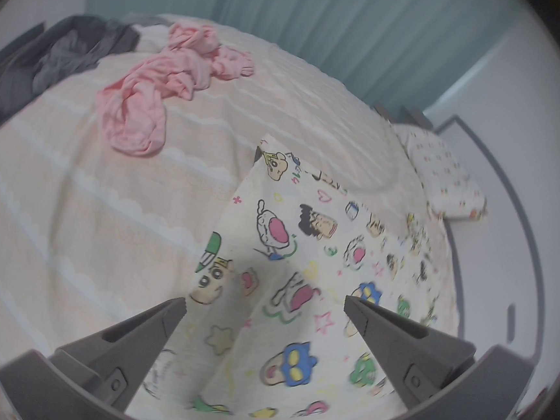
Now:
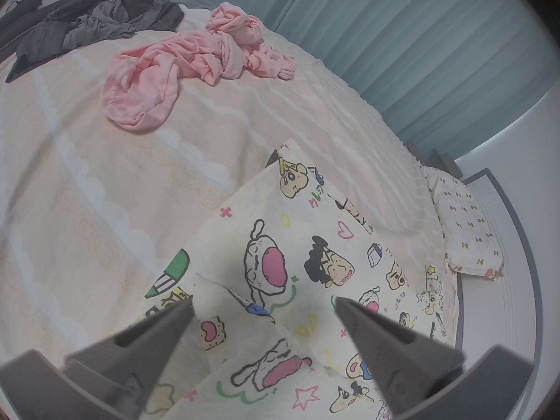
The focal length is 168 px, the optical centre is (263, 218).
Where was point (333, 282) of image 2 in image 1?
[322, 235]
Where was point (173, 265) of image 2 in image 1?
[210, 244]
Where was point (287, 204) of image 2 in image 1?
[276, 185]
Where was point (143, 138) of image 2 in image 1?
[154, 160]
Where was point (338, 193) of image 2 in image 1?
[313, 169]
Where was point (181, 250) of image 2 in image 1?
[213, 232]
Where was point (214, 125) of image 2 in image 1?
[205, 136]
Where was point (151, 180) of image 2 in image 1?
[173, 190]
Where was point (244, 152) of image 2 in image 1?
[235, 153]
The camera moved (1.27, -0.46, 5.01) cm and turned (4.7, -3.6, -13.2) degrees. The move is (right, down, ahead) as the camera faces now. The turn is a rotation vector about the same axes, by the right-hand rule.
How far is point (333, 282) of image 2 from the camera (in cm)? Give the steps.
In image 1: (322, 235)
Lens distortion: too large to triangulate
Depth ≈ 13.9 cm
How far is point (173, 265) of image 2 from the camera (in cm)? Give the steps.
In image 1: (210, 244)
Lens distortion: too large to triangulate
Depth ≈ 9.4 cm
